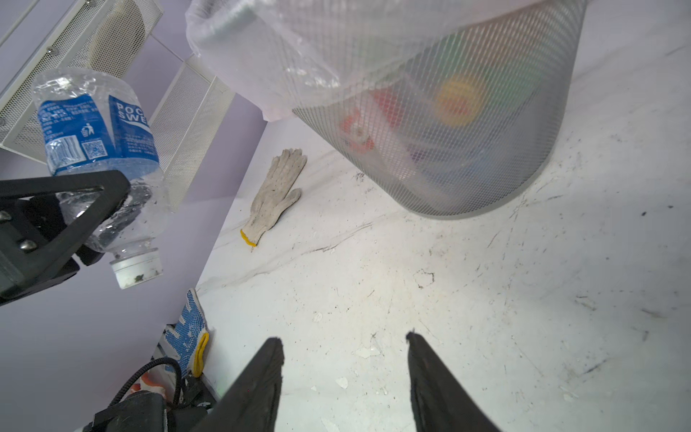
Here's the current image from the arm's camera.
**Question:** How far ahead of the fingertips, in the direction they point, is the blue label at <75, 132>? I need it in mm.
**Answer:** 127 mm

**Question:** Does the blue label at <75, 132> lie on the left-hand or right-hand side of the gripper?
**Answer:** left

